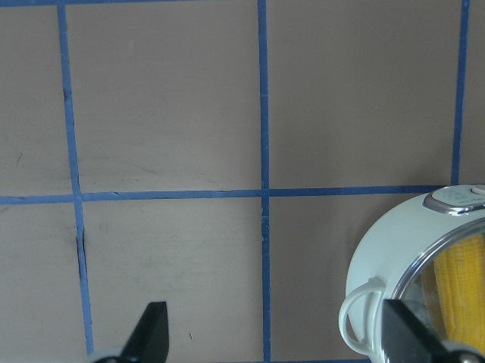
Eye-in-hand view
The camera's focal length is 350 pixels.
Quick one: lateral offset from the jaws to the corn at (460,265), in cm? Tell me briefly.
Answer:
I'd say 21.0cm to the right.
I need the approach-axis distance from the fingertips to the corn at (460,265). I need it in cm. Tell me briefly.
Answer:
19.6cm ahead.
